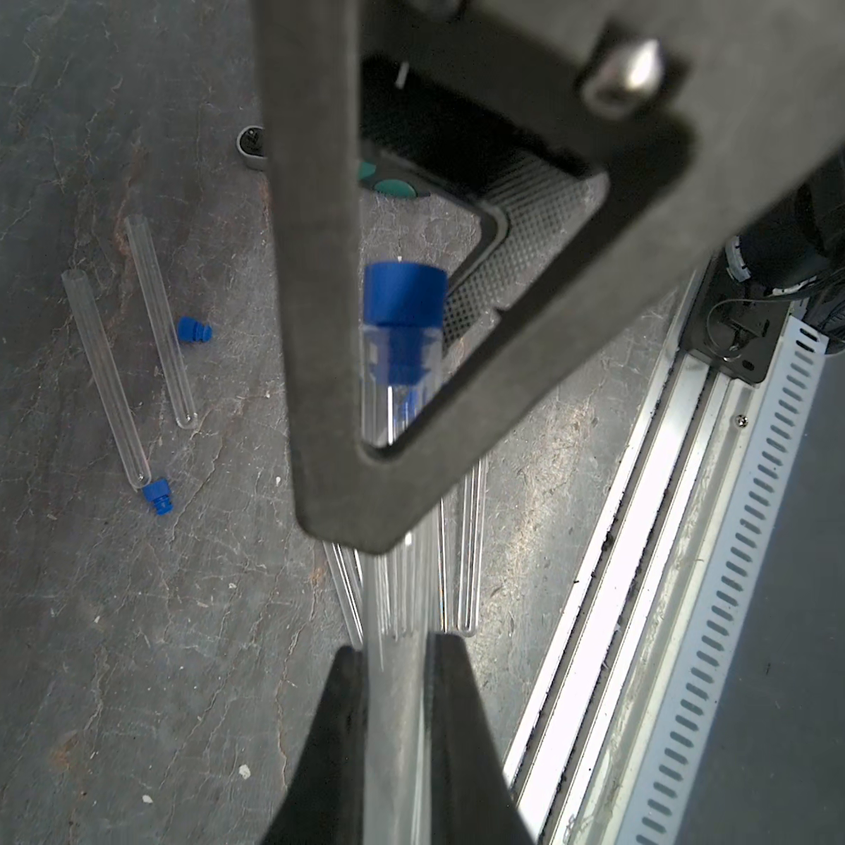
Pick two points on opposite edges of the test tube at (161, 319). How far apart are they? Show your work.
Physical size ≈ 15.4 cm
Edge pixels: (133, 214), (190, 428)
Apparent size = √((190 - 133)² + (428 - 214)²) = 221 px
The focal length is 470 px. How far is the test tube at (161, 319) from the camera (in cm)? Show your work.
Distance from the camera = focal length · physical size / apparent size = 470 · 15.4 / 221 = 32.8 cm
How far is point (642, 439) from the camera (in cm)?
36.8
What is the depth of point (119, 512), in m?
0.318
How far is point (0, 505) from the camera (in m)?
0.311
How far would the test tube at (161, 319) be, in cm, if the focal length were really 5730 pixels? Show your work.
Distance from the camera = focal length · physical size / apparent size = 5730 · 15.4 / 221 = 399.3 cm
